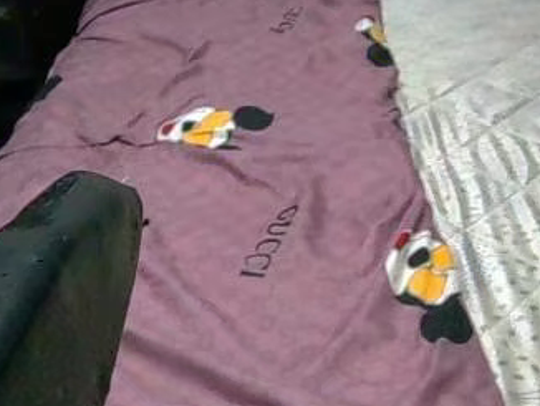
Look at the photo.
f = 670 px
The camera depth at the point at 451,347 is 512 mm.
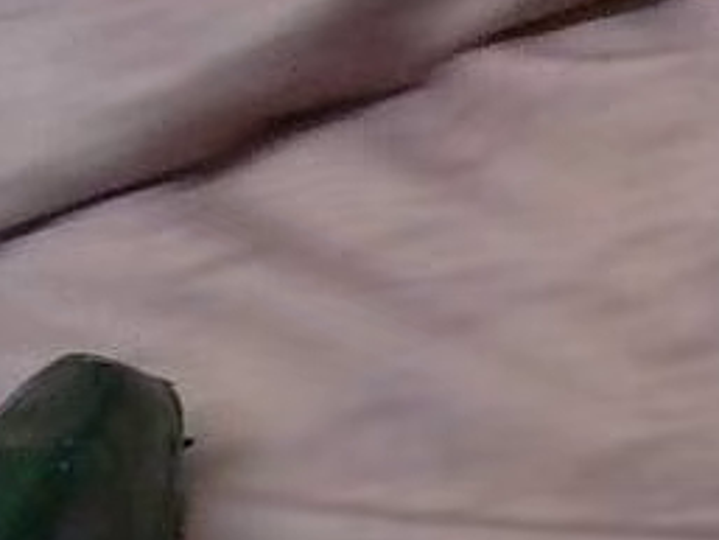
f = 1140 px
The camera depth at the point at 482,337 is 112 mm.
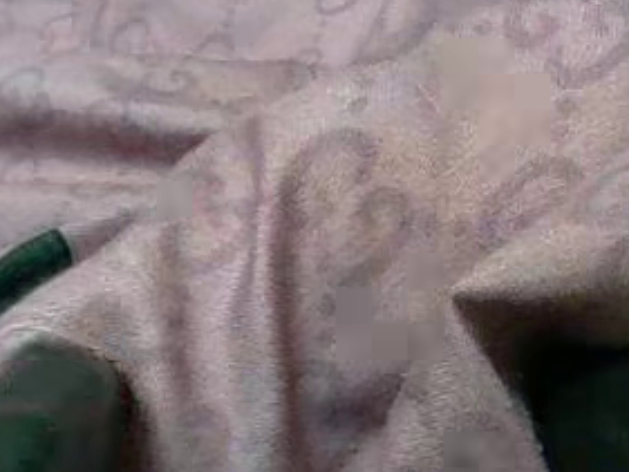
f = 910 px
The camera depth at the point at 390,177 is 102 mm.
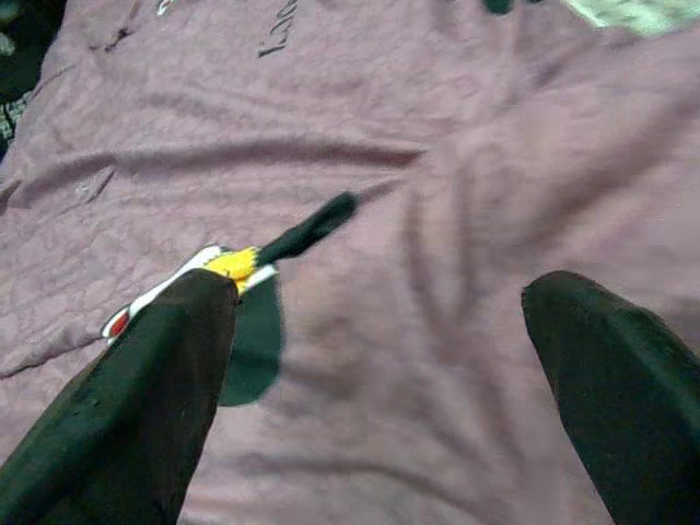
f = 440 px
The camera depth at the point at 593,232 is 125 mm.
